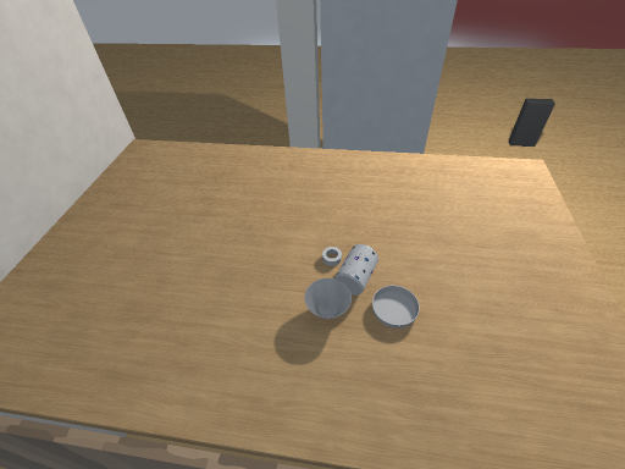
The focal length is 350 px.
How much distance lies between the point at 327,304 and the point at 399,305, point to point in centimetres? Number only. 17
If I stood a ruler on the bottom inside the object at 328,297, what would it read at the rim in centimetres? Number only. 5
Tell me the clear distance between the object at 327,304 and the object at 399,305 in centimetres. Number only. 6
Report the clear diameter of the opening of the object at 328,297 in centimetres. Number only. 10
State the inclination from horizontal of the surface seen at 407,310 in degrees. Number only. 0
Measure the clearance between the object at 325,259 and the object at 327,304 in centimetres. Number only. 9
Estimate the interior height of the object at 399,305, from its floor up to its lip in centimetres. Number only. 2
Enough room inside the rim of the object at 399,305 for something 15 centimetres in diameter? no
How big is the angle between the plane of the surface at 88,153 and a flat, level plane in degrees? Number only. 90
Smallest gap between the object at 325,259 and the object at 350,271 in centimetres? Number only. 2
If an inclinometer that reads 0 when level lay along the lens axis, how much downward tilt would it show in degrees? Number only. 46
